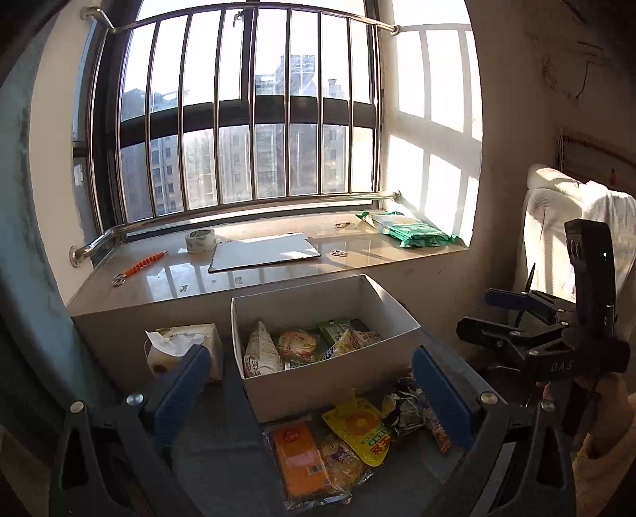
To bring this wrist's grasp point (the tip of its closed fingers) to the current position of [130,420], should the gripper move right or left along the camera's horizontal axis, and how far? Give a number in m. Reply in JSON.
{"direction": "left", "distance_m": 0.057}

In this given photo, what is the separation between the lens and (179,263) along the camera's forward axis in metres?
0.598

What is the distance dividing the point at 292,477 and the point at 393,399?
17.4 cm

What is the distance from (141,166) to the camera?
2.177ft

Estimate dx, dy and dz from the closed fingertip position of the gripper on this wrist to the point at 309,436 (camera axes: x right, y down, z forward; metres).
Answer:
(-0.005, 0.197, 0.169)

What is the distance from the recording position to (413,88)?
71.2cm

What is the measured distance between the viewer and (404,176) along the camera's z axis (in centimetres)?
93.4

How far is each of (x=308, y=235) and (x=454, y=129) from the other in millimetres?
635

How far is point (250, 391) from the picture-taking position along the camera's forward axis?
11.43 inches

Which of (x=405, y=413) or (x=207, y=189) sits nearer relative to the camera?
(x=405, y=413)

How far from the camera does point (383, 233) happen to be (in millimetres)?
801

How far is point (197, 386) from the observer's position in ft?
0.292

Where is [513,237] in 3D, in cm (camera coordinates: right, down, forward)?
(80.7, -15.5, 73.5)

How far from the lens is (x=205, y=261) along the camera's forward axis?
608 millimetres

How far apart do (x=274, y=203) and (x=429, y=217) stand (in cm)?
59.1

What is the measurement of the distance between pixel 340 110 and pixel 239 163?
0.451m

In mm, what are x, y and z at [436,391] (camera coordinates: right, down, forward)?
(50, 47, 82)

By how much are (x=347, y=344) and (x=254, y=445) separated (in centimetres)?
23.1

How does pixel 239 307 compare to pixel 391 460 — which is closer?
pixel 391 460

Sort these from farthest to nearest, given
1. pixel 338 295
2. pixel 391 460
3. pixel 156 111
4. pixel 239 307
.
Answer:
pixel 156 111 → pixel 338 295 → pixel 239 307 → pixel 391 460

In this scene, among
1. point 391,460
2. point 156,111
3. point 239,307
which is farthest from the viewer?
point 156,111

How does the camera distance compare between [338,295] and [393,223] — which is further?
[393,223]

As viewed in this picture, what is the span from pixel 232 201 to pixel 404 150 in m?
0.728

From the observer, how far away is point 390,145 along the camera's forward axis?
3.147 ft

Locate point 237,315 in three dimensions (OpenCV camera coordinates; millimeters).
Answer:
(-148, 78, 459)

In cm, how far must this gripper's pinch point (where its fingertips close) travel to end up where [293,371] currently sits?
19.0

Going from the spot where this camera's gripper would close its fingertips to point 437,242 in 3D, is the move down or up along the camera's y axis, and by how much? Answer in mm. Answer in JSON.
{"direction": "up", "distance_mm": 141}
